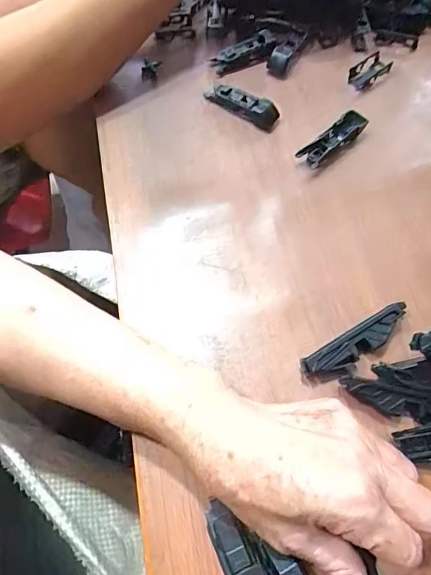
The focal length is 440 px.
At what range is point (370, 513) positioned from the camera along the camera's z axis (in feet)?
0.655

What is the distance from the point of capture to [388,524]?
20.3 centimetres

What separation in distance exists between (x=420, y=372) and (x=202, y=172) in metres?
0.220

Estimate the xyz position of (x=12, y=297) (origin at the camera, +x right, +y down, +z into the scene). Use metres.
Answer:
(-0.118, 0.006, 0.255)

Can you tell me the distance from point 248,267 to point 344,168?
11.8 cm

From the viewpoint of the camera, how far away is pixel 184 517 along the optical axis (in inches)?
10.15

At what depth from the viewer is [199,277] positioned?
1.065ft

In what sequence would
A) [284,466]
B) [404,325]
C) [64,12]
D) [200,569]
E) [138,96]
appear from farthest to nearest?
[138,96] > [64,12] > [404,325] > [200,569] > [284,466]

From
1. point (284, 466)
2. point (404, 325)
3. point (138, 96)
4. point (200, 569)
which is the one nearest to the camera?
point (284, 466)

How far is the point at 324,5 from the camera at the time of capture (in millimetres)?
411

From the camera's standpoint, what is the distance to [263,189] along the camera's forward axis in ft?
1.161

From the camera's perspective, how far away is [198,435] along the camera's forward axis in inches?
9.03

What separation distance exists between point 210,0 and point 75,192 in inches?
17.40

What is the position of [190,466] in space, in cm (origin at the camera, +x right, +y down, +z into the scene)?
(-1.3, 9.3, 22.8)

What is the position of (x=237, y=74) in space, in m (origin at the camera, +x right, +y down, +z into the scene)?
(0.020, -0.196, 0.405)

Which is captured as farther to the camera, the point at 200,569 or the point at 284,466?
the point at 200,569

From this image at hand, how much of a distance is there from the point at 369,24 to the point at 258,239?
0.807 ft

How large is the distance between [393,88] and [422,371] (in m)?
0.263

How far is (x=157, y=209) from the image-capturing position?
0.354 m

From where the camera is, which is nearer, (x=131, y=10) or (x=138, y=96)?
(x=131, y=10)

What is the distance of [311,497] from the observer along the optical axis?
0.205 meters

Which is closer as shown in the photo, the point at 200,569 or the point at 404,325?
the point at 200,569

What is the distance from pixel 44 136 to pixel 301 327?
0.398 meters
